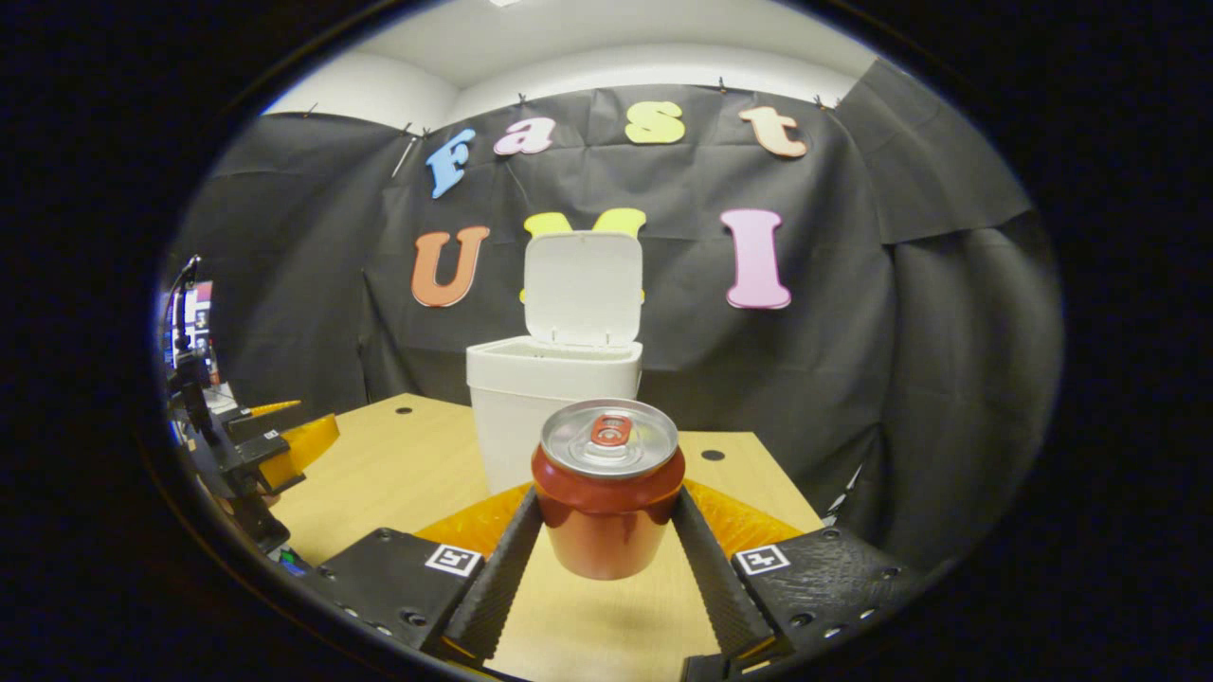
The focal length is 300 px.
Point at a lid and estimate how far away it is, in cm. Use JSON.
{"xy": [583, 263], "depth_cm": 46.3}
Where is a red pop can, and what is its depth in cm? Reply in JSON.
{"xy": [608, 465], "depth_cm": 9.9}
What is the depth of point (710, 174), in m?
0.691
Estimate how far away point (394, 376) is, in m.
0.930
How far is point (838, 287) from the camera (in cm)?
61.7
